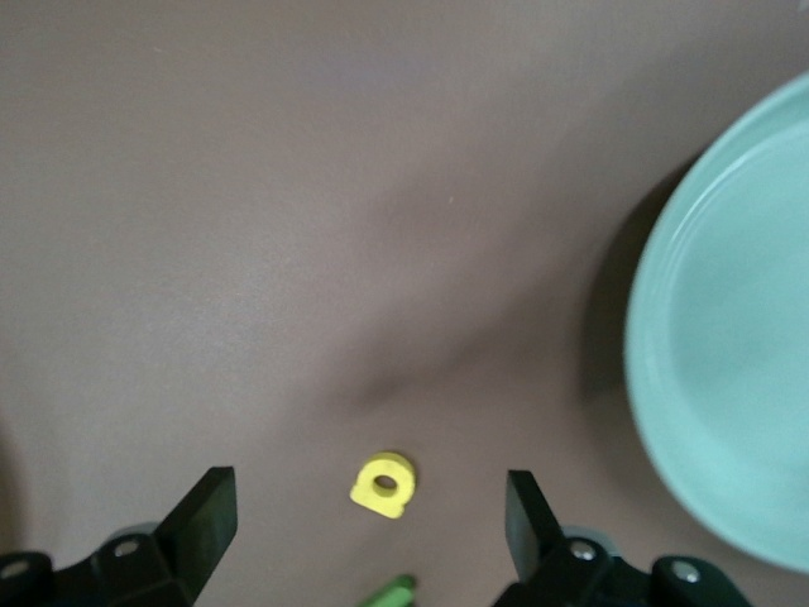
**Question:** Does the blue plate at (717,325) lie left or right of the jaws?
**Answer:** right

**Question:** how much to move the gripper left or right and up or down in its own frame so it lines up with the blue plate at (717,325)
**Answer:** right 13.8 centimeters; up 4.7 centimeters

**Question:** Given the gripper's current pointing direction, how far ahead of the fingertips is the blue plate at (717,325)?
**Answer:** about 3.9 centimeters

